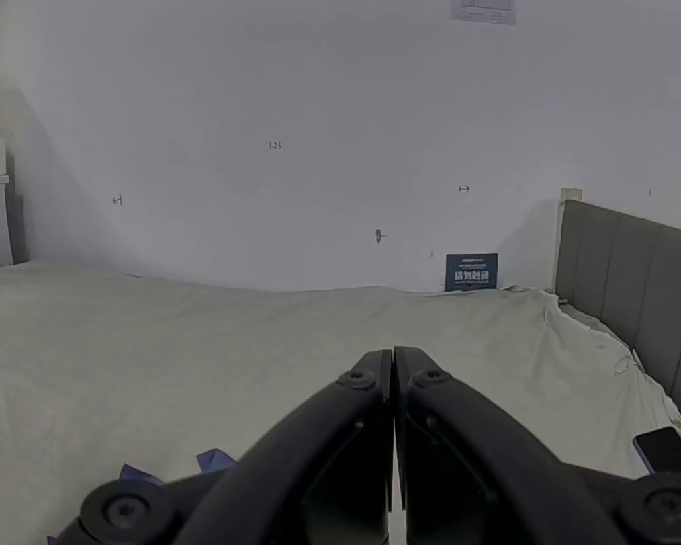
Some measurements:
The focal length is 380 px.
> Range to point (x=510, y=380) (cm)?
67.5 centimetres.
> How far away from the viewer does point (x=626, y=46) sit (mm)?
908 millimetres or so.
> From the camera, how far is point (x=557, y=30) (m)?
I'd estimate 0.936 metres.
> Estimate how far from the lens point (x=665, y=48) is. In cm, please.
It's about 87.6 centimetres away.
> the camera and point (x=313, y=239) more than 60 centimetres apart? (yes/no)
yes
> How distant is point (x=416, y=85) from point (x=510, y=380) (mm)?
Roughly 885 millimetres.
